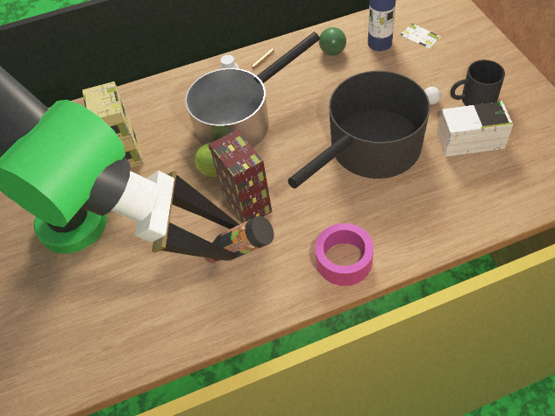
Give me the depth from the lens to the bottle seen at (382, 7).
Roughly 1.32 m.
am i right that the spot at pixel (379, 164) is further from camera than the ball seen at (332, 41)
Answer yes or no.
No
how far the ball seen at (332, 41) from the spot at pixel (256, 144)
Best guess: 0.32 m.
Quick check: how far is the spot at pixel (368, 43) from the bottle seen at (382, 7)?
They're about 0.12 m apart.
